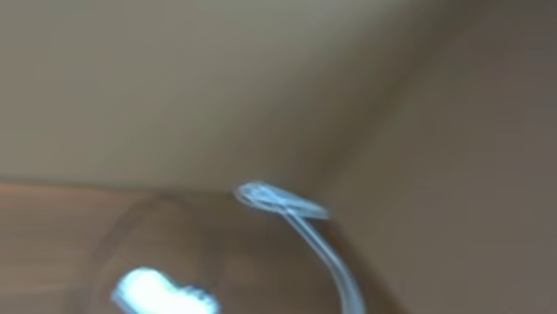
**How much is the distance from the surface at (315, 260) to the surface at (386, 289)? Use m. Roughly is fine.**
They're about 0.17 metres apart.

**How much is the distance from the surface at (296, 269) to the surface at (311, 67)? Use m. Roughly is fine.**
They're about 0.34 metres apart.

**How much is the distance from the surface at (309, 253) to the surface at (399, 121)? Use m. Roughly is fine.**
They're about 0.32 metres apart.

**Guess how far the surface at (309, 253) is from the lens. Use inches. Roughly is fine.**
Estimated at 40 inches.

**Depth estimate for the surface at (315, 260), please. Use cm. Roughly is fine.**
Looks like 101 centimetres.

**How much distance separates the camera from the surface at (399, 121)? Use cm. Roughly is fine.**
It's roughly 111 centimetres from the lens.

